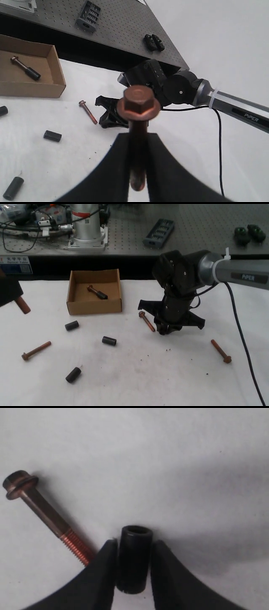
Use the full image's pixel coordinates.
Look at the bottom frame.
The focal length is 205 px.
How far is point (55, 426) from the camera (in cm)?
12.4
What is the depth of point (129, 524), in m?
0.124
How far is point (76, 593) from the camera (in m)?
0.065
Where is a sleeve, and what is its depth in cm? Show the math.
Location: (135, 562)
Edge pixels: (129, 593), (138, 525)
Span in the image = sqrt((138 - 129)**2 + (593 - 525)**2) = 69 px
Actual span ~ 3.6 cm
Depth = focal length * actual span / span in the image = 205 * 3.6 / 69 = 10.7 cm
